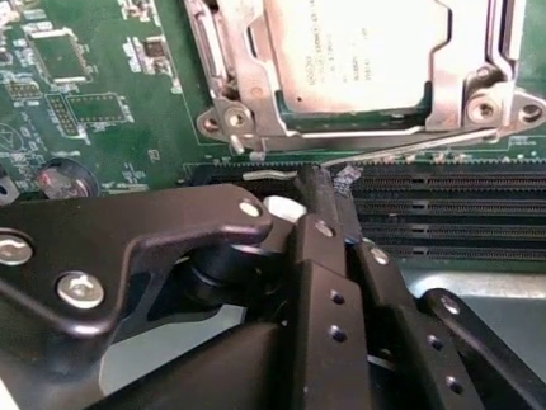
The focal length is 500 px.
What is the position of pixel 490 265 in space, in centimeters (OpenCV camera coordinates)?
(7.6, 2.1, 17.3)

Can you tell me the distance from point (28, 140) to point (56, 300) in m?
0.139

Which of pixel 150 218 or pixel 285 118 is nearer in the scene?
pixel 150 218

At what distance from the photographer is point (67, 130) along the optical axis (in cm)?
18.1

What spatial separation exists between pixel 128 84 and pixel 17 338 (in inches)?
4.30

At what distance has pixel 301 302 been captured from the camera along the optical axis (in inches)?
3.42

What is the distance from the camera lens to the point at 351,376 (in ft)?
0.240

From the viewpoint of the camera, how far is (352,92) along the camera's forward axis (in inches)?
5.35

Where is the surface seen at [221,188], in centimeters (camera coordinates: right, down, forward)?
(-1.2, -0.4, 11.8)

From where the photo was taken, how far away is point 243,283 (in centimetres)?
11.2

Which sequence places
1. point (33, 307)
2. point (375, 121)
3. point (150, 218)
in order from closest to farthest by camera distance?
1. point (33, 307)
2. point (150, 218)
3. point (375, 121)

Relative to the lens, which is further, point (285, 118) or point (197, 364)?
point (285, 118)

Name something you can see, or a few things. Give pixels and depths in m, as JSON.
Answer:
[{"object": "thin silvery cpu cover", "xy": [235, 37], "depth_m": 0.135}, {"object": "square silvery-grey cpu", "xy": [353, 29], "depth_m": 0.125}]

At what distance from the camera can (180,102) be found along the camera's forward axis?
16.1 cm

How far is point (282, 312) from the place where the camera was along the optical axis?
96mm

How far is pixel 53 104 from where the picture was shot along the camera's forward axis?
0.574 ft

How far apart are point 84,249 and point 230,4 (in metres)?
0.079
